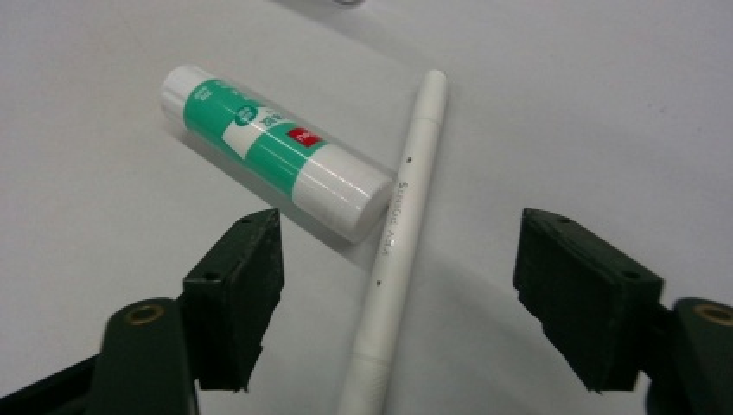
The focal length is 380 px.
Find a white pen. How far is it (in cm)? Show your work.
Pixel: (398, 227)
Edge pixels: (380, 241), (416, 248)
Apparent span = sqrt((416 - 380)^2 + (248 - 241)^2) = 37 px
Physical span: about 1.3 cm
Depth = focal length * physical span / apparent span = 380 * 1.3 / 37 = 13.4 cm
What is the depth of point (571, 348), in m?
0.076
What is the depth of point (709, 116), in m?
0.157
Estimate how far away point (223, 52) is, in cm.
18.3
